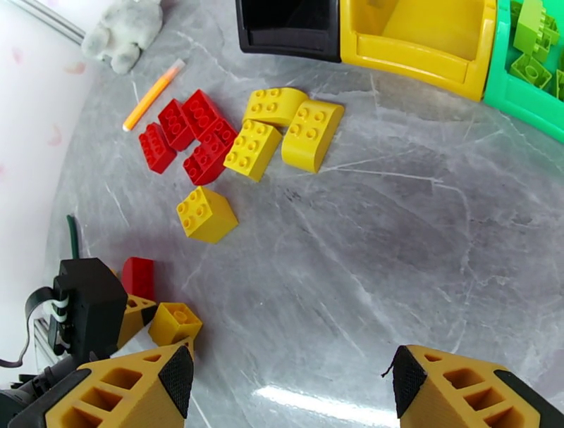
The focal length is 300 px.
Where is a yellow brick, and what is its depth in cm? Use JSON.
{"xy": [314, 125], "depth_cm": 22.9}
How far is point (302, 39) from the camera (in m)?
0.233
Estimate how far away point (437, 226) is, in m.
0.191
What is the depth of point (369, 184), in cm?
21.9
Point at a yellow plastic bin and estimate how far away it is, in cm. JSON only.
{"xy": [437, 42], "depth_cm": 21.2}
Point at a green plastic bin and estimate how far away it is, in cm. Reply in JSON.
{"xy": [510, 94], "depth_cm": 14.5}
